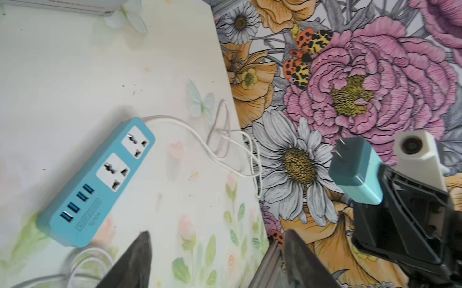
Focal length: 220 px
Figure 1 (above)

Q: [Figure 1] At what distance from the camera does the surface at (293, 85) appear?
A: 64 cm
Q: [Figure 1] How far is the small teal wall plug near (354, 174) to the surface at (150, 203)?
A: 29 cm
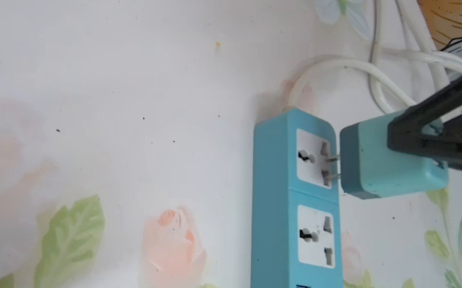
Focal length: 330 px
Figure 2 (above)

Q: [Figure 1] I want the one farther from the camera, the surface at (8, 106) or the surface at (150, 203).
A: The surface at (150, 203)
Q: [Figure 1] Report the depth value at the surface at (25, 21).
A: 23 cm
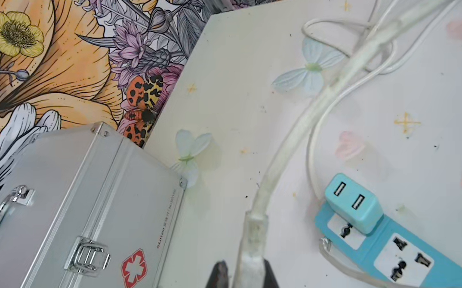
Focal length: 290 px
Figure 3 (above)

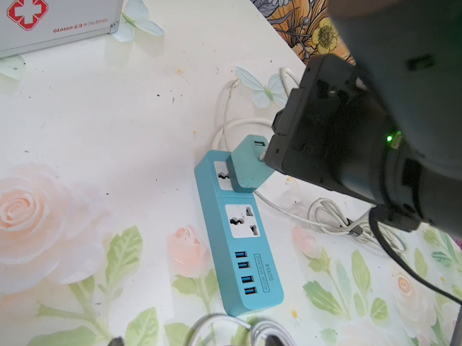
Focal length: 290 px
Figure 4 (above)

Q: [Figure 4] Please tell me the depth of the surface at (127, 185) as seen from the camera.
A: 29 cm
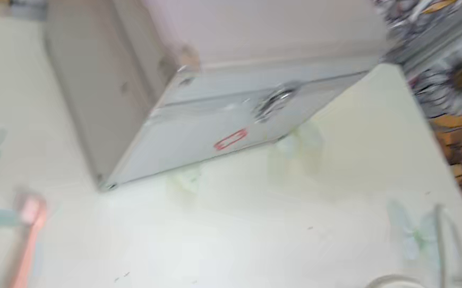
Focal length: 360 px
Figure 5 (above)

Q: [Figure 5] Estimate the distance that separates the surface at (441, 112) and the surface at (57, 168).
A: 72 cm
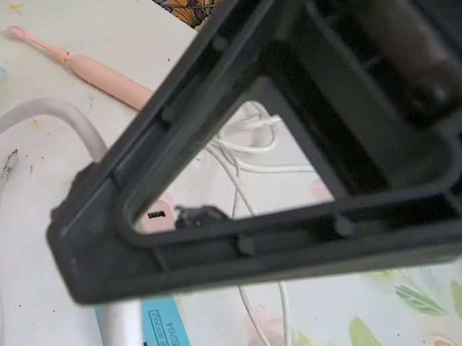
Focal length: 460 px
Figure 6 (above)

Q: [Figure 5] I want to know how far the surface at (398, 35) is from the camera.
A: 72 cm
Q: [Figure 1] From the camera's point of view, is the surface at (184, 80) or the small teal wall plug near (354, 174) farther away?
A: The surface at (184, 80)
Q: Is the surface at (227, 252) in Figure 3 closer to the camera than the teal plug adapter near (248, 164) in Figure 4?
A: Nope
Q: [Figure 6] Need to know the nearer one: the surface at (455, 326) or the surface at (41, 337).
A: The surface at (41, 337)
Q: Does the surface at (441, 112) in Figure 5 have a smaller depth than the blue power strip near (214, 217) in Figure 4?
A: Nope
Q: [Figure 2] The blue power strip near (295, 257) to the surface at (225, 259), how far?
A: 4 cm
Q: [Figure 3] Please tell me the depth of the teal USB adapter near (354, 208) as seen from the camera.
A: 24 cm
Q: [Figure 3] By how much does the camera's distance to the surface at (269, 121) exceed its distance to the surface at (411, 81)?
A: 9 cm
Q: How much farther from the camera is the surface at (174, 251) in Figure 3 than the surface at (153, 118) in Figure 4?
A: 6 cm
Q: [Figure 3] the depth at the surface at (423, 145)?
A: 30 cm
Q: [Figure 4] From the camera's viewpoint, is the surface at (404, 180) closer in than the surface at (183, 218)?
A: Yep
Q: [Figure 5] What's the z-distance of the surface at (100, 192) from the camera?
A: 31 cm
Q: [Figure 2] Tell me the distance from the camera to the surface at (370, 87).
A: 39 cm
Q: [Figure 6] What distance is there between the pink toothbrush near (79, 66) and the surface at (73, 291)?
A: 45 cm
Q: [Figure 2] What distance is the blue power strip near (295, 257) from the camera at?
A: 21 cm
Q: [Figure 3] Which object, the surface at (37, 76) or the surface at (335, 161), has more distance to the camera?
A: The surface at (37, 76)
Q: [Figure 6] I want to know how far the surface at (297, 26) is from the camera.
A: 9 cm
